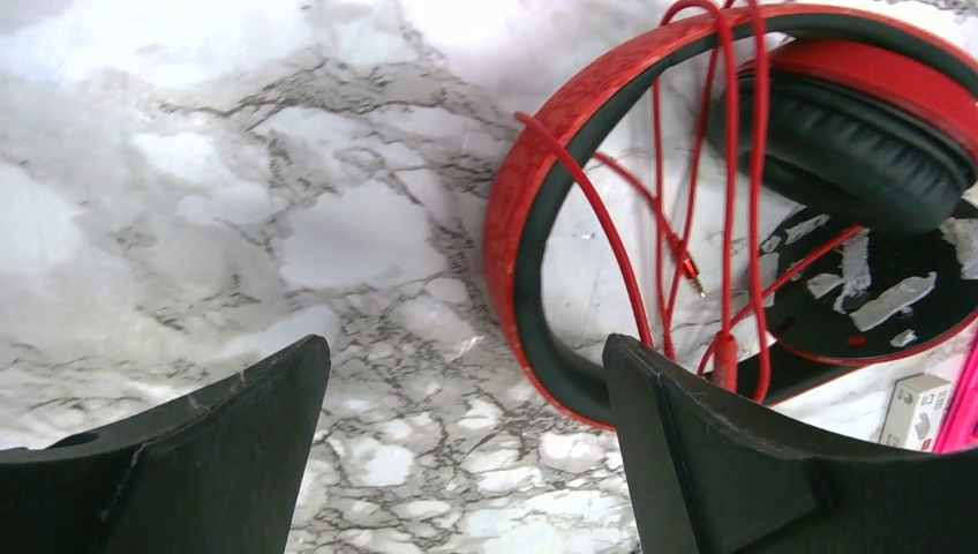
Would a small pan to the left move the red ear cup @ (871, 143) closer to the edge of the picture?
Yes
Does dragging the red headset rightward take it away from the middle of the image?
Yes
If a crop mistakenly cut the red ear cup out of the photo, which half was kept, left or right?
Left
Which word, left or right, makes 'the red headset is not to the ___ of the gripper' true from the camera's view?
Left
